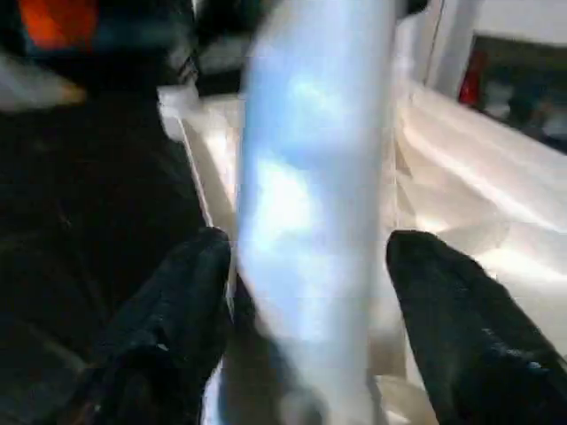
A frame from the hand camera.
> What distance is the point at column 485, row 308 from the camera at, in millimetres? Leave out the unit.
68
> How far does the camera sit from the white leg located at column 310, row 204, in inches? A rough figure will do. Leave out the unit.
4
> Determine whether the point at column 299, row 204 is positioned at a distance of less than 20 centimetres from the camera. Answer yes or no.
yes
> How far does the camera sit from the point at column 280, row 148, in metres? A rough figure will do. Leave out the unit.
0.09
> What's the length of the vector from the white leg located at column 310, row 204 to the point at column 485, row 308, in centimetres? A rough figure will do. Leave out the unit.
5
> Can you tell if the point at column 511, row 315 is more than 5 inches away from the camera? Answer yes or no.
no
